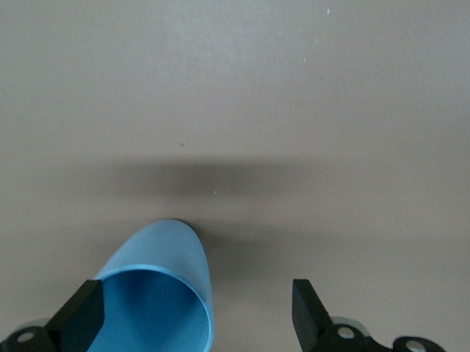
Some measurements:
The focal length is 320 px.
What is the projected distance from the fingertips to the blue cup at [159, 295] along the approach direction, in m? around 0.084 metres
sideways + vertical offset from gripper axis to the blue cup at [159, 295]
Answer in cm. left by 3.7 centimetres and down by 4.8 centimetres
